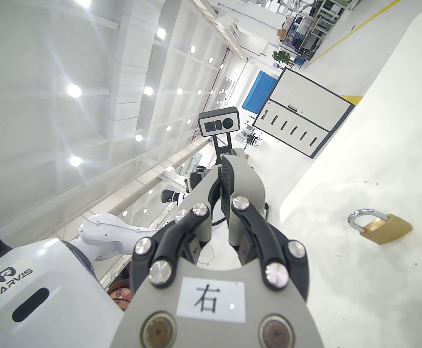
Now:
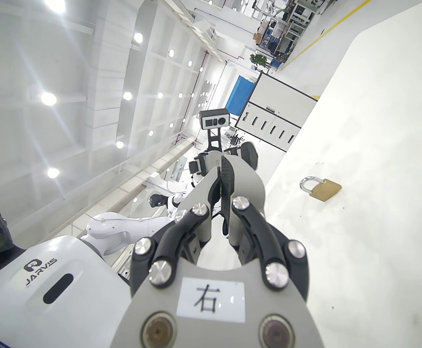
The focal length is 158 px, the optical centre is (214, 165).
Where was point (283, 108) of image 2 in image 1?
[306, 108]
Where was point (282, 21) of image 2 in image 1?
[309, 17]
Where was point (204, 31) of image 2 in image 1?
[227, 27]
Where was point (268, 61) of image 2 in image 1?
[292, 58]
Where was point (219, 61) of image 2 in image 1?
[240, 58]
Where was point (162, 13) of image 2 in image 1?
[185, 8]
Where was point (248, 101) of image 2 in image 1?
[269, 98]
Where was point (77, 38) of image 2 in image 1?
[100, 32]
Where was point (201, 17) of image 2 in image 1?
[224, 13]
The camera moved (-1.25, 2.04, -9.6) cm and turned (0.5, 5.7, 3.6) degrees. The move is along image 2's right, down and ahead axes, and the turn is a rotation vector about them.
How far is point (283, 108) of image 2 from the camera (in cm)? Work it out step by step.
In image 1: (306, 108)
Lens distortion: small
With the camera's turn undone = (306, 108) rotated by (-0.5, -5.7, -3.6) degrees = (282, 107)
Parallax in x = 282 - 283 = -1 px, too small to triangulate
Estimated depth ≈ 202.0 cm
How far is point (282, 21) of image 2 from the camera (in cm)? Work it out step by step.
In image 1: (309, 17)
Lens distortion: too large to triangulate
Estimated depth ≈ 475.9 cm
